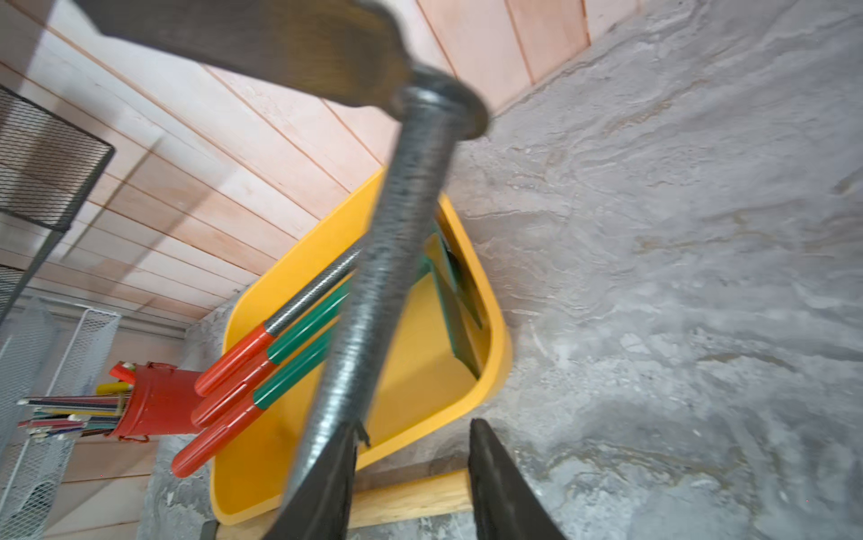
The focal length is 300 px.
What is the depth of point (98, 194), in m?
0.440
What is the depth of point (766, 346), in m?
0.176
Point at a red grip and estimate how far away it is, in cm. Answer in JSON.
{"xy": [259, 340], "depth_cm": 34.9}
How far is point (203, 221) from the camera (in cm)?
50.1
